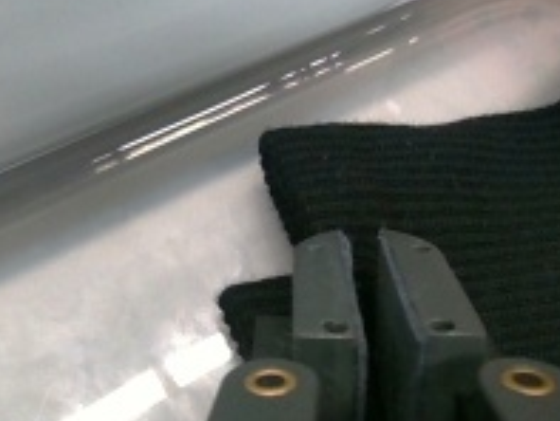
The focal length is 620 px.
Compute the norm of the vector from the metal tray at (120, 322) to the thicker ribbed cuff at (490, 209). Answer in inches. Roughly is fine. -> 3
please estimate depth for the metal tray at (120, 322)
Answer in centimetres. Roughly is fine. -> 12
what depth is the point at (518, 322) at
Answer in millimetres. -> 104
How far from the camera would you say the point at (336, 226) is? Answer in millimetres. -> 111
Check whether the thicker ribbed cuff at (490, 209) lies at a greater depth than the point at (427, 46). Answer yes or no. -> no
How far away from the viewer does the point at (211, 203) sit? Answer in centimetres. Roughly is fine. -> 14
